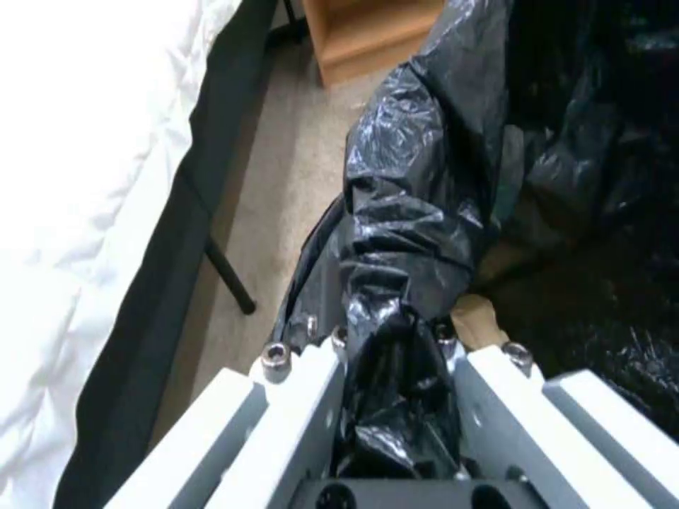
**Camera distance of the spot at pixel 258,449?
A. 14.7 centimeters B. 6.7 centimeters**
B.

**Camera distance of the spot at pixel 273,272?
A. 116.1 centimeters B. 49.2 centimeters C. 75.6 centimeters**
C.

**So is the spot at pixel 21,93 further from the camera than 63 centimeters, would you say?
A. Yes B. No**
B.

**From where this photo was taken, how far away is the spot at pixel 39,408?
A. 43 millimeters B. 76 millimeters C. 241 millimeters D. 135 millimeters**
C.

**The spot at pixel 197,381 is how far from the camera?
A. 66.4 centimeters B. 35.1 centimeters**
A.

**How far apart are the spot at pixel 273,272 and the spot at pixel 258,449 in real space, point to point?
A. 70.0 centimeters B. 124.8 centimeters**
A.

